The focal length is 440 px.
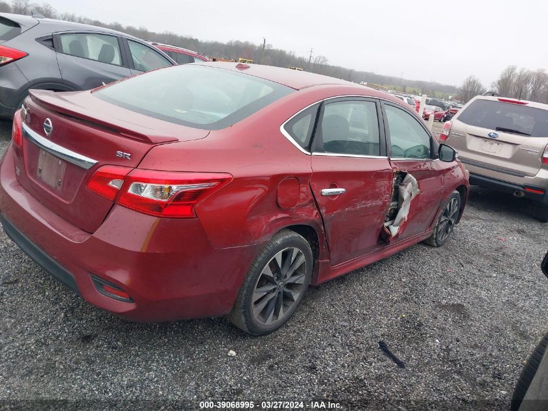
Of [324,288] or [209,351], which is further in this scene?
[324,288]

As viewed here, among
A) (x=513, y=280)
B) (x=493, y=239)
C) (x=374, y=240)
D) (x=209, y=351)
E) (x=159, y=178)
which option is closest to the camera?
(x=159, y=178)

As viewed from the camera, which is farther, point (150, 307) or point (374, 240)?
point (374, 240)

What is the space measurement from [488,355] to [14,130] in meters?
3.42

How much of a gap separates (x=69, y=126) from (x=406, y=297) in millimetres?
2768

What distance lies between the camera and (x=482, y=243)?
5.26 meters

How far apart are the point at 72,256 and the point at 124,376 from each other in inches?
26.2

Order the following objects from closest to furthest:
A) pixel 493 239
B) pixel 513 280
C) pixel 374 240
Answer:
pixel 374 240, pixel 513 280, pixel 493 239

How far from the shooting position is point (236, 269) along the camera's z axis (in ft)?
7.66

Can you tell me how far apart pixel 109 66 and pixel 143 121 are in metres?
4.64

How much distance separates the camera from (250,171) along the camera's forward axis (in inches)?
89.7

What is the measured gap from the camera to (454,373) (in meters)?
2.71

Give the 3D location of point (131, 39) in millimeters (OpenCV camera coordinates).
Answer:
(-2204, -2565, 6785)

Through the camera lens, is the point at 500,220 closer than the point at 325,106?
No

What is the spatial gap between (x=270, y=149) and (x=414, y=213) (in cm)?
199

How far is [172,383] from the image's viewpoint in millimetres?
2248

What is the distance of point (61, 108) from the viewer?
232 centimetres

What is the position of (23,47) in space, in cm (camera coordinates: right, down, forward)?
(-309, -194, 541)

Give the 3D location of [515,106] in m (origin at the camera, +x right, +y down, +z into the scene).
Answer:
(3.64, -1.49, 6.63)

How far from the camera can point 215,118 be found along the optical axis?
98.6 inches

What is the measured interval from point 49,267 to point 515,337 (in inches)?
125

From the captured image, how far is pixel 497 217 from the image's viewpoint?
6516mm

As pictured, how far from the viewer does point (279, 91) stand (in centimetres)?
279
